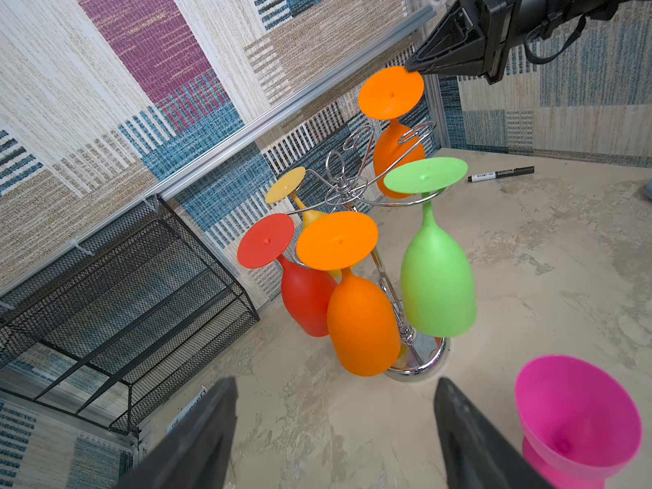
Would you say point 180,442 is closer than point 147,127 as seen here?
Yes

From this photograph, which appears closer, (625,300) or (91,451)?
(625,300)

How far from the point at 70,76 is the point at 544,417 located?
0.772 m

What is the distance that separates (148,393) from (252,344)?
0.246 meters

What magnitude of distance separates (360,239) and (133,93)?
19.85 inches

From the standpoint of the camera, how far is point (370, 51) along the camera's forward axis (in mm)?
624

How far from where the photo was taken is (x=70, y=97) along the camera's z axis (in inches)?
17.39

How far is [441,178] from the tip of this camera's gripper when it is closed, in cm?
20.3

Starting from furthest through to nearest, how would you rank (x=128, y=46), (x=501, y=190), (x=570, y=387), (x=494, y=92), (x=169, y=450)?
(x=494, y=92)
(x=501, y=190)
(x=128, y=46)
(x=570, y=387)
(x=169, y=450)

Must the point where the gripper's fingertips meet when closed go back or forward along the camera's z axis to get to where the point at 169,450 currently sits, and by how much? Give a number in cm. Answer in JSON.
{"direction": "back", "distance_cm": 3.1}

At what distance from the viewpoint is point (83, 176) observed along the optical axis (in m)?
0.483

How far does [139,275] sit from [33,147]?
257 millimetres

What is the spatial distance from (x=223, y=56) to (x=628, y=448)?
2.416 feet

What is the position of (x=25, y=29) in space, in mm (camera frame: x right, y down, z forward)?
(-425, -286, 394)

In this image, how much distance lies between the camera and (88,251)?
483 mm

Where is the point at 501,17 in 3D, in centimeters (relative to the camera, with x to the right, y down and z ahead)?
(17.0, -20.6, 25.4)

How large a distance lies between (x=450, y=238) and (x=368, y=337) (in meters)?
0.129

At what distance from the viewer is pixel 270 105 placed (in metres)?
0.621

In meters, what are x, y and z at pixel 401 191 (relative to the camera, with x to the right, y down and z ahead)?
(0.067, -0.045, 0.241)

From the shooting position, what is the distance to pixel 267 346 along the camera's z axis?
0.657 meters

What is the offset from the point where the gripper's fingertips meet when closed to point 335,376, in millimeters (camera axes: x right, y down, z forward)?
(15, 187, 430)

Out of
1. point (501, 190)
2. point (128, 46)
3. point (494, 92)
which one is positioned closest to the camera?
point (128, 46)

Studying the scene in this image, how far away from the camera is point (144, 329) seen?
623 mm

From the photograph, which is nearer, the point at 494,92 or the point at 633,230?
the point at 633,230

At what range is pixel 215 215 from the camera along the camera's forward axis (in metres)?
0.635

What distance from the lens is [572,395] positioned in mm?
264

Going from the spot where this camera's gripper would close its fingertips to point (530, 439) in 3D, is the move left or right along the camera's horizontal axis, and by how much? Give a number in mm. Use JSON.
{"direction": "right", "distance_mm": 175}
